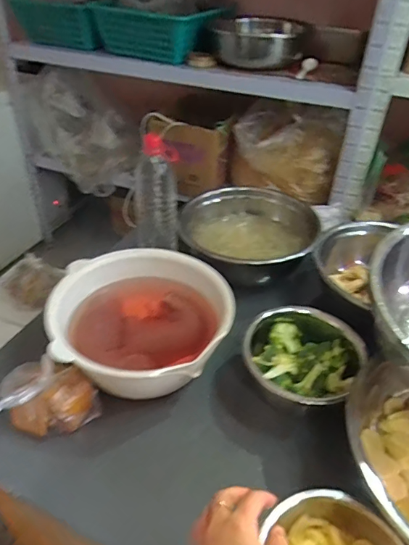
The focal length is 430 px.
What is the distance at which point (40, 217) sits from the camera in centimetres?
227.8

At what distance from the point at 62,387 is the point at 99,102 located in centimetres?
159.3

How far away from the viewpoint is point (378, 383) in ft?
2.542

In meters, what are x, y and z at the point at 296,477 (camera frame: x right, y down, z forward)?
(0.145, 0.323, 0.673)

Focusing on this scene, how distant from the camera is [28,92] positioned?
71.44 inches

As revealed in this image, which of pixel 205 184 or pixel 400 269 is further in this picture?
pixel 205 184

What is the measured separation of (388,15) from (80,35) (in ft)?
3.648

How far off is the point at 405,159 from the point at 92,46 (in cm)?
125.0

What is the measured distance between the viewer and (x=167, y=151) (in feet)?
2.926

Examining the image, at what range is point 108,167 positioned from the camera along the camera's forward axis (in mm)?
1831

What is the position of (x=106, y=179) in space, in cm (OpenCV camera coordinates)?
(-42.5, -40.3, 185.0)

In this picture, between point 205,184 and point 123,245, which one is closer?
point 123,245

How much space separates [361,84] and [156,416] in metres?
1.219

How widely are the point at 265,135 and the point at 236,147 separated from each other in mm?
191

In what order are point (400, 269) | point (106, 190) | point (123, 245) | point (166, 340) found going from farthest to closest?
point (106, 190) > point (123, 245) > point (166, 340) > point (400, 269)

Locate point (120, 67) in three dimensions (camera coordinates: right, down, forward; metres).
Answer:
(-0.339, -0.830, 1.732)

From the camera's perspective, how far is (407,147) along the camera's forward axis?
134.9 centimetres

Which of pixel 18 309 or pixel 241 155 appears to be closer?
pixel 18 309

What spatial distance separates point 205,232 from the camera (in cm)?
101.6

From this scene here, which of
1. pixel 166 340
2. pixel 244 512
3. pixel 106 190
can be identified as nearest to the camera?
pixel 244 512

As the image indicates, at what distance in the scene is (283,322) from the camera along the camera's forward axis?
32.30 inches

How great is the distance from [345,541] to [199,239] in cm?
65.3

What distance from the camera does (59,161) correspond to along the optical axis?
1.960 meters
